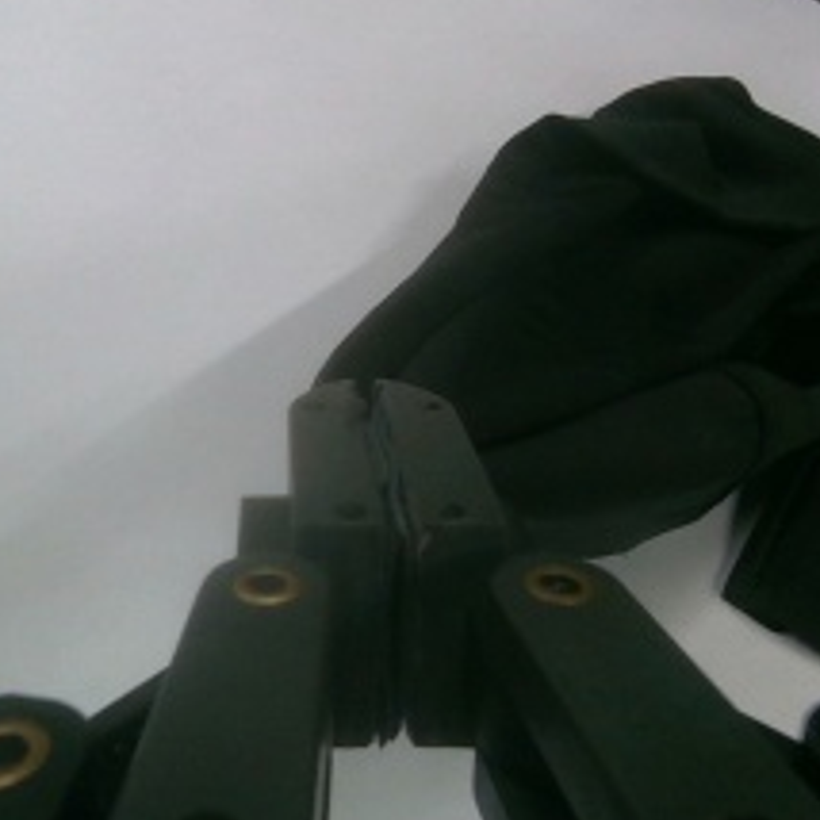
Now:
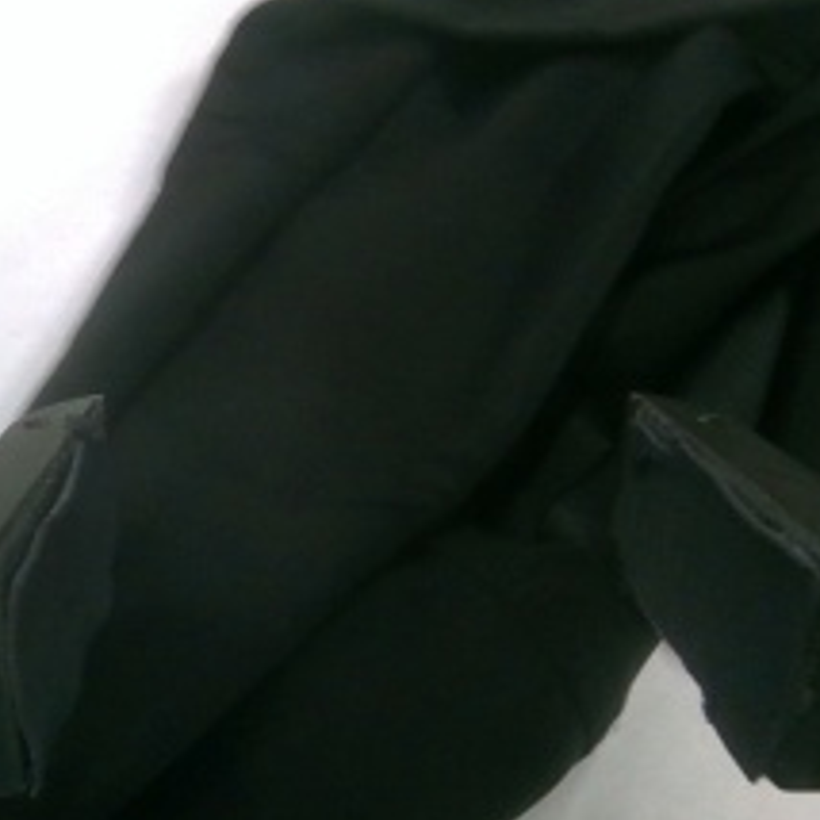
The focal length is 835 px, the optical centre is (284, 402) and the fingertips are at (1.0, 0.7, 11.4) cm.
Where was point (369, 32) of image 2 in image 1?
[609, 166]
